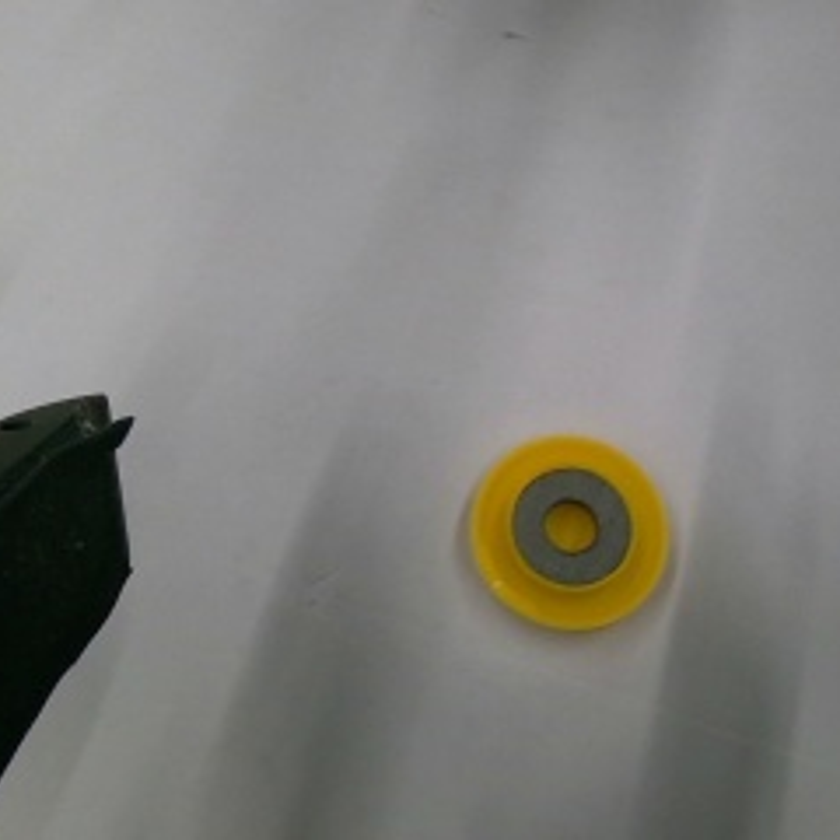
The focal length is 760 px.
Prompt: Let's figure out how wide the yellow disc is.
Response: 2.9 cm

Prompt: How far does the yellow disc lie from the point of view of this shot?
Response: 11.0 cm

